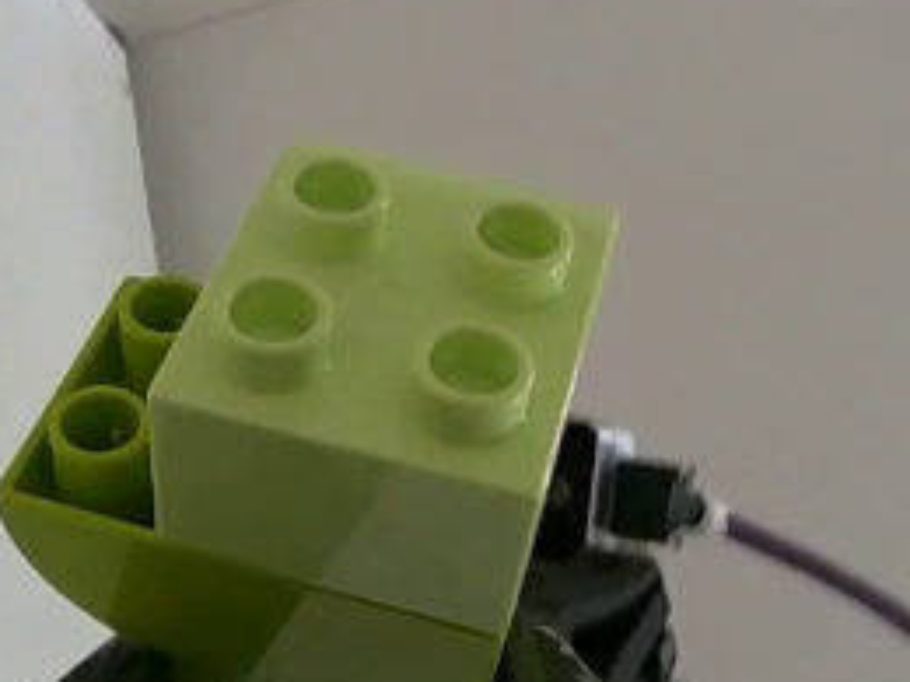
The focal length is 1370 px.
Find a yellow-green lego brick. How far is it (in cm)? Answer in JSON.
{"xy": [362, 386], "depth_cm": 10.5}
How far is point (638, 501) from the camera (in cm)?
37.4
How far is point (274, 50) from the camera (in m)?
0.94
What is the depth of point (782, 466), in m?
0.84
